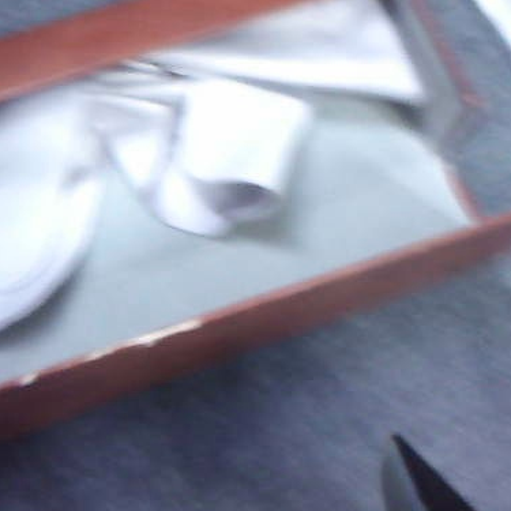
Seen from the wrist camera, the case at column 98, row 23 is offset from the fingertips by two centimetres to the left.
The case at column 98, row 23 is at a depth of fifteen centimetres.
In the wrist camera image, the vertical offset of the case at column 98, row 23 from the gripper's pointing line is four centimetres up.
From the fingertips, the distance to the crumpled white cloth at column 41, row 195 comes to eight centimetres.
